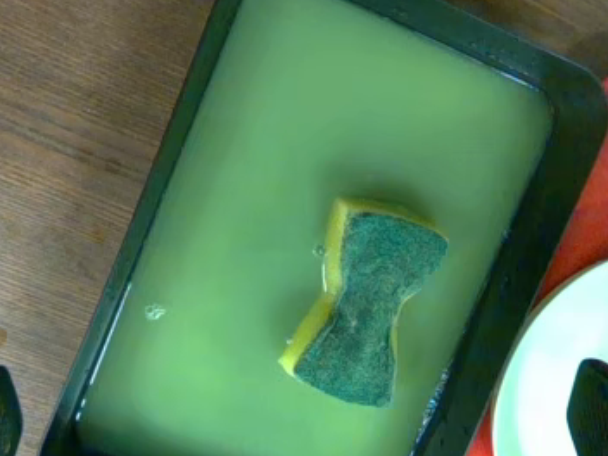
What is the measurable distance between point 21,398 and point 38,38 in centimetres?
17.7

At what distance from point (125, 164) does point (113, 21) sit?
69 millimetres

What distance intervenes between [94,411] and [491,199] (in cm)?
23.1

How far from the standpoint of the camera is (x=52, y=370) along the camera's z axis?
283 millimetres

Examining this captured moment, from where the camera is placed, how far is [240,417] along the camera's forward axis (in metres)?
0.30

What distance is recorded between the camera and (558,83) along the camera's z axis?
0.895 feet

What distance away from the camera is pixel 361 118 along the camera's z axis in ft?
0.93

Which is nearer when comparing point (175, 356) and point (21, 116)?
point (21, 116)

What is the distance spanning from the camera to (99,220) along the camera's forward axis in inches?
10.82

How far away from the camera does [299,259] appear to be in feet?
0.95

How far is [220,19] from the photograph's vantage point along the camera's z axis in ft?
0.83

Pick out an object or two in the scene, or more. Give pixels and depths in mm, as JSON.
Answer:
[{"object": "dark green tray", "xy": [211, 161], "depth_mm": 275}, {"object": "yellow-green sponge", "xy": [370, 304], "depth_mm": 270}]

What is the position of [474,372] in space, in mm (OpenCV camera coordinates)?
(86, 73, 290)

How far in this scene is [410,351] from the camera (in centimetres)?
30.3

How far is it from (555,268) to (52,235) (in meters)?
0.26

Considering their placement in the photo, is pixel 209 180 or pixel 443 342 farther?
pixel 443 342

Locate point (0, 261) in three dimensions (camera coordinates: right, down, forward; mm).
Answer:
(-147, 16, 271)
